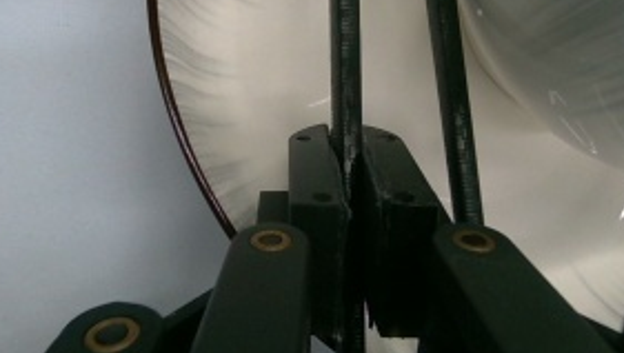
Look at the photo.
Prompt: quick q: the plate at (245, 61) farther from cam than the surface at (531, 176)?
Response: No

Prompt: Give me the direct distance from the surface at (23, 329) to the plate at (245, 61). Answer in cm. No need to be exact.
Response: Approx. 8 centimetres

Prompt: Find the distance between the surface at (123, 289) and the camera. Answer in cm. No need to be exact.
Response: Approx. 11 centimetres

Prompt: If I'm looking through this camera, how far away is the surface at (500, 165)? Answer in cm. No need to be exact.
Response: Approx. 14 centimetres

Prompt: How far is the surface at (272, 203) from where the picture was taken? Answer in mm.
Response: Approx. 86 millimetres

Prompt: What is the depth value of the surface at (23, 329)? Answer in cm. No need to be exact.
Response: Approx. 10 centimetres

